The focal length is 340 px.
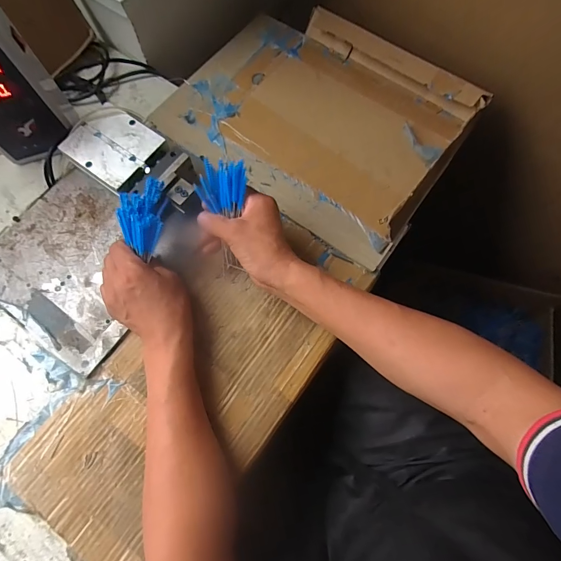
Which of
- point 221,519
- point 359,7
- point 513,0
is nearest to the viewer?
point 221,519

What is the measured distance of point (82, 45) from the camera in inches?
21.42

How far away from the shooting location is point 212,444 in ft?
1.168

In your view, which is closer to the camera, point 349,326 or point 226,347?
point 349,326

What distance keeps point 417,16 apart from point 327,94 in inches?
8.18

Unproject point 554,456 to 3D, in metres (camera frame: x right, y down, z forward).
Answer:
(0.182, 0.117, 0.229)

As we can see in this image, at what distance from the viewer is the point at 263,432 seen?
386 millimetres

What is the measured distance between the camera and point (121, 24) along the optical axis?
0.517 m

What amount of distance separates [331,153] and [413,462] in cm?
43.4

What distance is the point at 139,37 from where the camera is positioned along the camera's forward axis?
51.9 centimetres

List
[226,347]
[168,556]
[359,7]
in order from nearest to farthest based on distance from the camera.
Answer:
[168,556]
[226,347]
[359,7]

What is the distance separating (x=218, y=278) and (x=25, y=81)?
32.4cm

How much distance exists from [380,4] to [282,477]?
754mm

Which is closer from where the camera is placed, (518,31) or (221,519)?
(221,519)

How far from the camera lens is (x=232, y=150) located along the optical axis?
50.0 centimetres

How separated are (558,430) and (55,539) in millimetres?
482

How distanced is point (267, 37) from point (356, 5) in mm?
163

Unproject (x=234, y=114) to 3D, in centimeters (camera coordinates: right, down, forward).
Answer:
(-7.1, -25.5, 52.2)

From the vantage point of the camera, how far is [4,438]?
0.382 m

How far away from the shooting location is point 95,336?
0.410 metres

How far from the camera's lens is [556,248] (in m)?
0.771

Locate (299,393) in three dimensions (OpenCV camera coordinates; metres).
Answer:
(0.022, 0.135, 0.404)

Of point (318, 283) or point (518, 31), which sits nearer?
point (318, 283)
